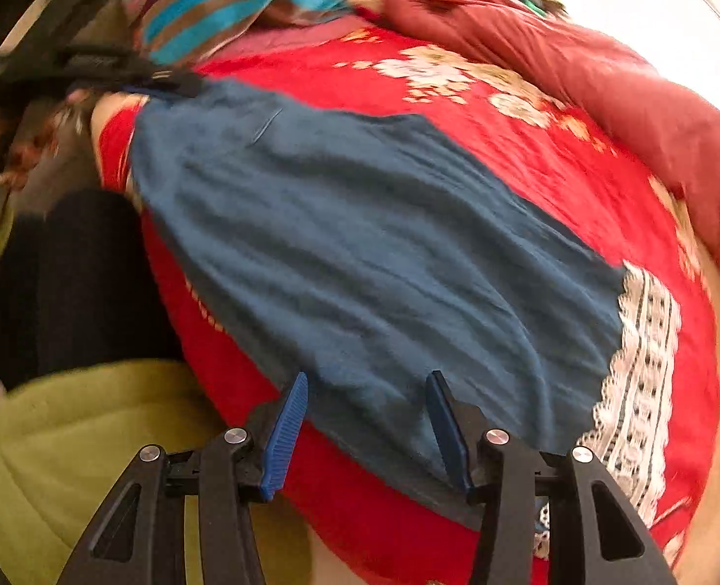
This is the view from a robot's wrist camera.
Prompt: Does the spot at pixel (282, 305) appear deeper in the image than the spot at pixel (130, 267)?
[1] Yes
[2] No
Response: [2] No

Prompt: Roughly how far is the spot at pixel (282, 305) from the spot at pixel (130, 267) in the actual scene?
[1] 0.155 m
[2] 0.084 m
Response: [1] 0.155 m

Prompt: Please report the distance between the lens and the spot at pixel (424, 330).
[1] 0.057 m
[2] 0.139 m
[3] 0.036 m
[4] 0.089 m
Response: [2] 0.139 m

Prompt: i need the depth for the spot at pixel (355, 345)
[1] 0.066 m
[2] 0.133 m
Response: [2] 0.133 m

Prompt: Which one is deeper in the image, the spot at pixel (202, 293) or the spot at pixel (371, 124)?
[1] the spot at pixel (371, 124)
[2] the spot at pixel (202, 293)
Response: [1] the spot at pixel (371, 124)

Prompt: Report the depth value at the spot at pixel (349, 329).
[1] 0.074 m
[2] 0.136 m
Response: [2] 0.136 m

